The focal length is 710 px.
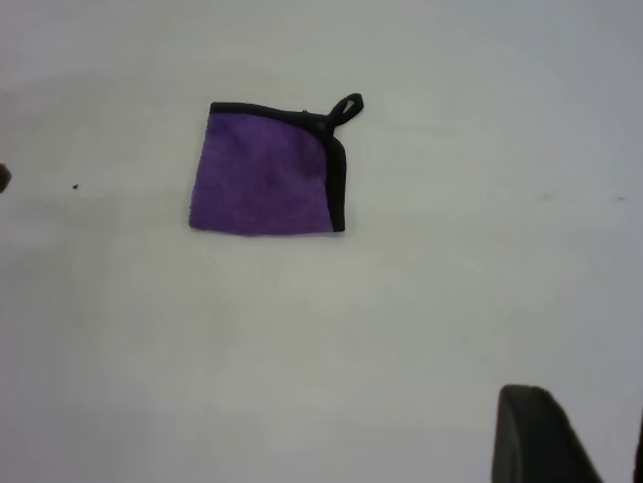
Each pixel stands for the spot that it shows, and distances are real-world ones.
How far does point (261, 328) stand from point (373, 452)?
114 mm

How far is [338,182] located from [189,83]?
16.9 cm

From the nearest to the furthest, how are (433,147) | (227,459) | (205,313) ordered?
1. (227,459)
2. (205,313)
3. (433,147)

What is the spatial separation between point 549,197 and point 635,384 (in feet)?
0.512

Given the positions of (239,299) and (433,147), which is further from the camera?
(433,147)

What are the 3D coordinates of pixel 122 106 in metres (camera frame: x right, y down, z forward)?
(-0.168, -0.114, 0.601)

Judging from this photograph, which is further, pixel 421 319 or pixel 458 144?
pixel 458 144

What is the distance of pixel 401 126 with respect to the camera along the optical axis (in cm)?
59.9

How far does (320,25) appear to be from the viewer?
0.658 m

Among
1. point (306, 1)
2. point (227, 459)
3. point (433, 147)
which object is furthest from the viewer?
point (306, 1)

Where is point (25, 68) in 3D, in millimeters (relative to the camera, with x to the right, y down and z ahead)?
(-258, -151, 620)

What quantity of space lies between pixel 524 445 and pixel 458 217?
46.0 cm

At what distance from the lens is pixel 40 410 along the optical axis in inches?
18.33

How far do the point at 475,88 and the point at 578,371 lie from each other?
0.861 ft

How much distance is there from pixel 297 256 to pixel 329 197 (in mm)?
52

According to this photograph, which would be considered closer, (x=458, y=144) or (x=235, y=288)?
(x=235, y=288)

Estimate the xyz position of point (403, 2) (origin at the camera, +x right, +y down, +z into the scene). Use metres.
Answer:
(0.078, -0.226, 0.676)

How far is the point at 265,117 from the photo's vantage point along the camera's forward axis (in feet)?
1.891

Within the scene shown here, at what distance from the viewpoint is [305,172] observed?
1.814 feet

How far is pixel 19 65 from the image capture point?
2.040ft

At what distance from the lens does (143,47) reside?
0.637 m

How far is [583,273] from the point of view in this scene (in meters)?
0.530

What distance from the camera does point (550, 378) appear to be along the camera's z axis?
1.597ft
